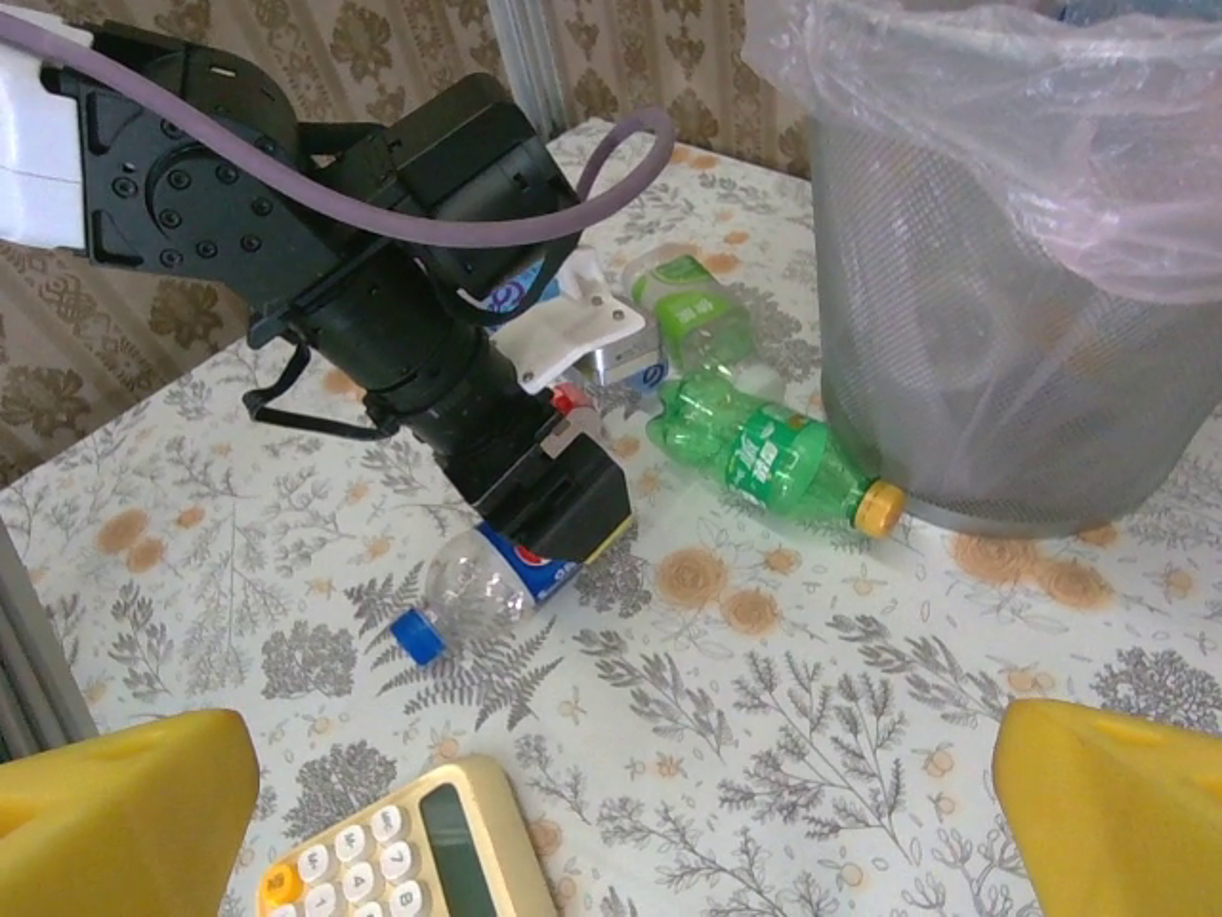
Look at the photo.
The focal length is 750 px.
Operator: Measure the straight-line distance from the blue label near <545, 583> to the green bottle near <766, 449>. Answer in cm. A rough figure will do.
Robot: 15 centimetres.
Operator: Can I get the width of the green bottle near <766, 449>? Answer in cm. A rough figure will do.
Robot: 6 centimetres.
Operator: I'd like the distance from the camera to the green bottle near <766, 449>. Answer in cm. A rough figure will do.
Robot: 42 centimetres.
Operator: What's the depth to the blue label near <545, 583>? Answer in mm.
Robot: 436 millimetres.
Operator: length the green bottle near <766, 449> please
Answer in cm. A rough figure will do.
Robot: 16 centimetres.
